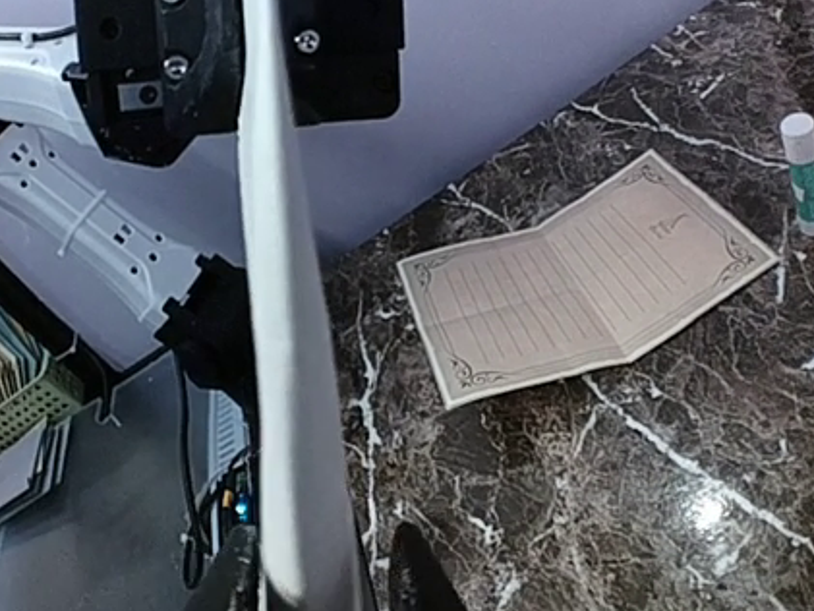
distance camera to the glue stick at 805,174 (mm) = 341
hand lateral shift for the glue stick at 805,174 (mm) = right 302
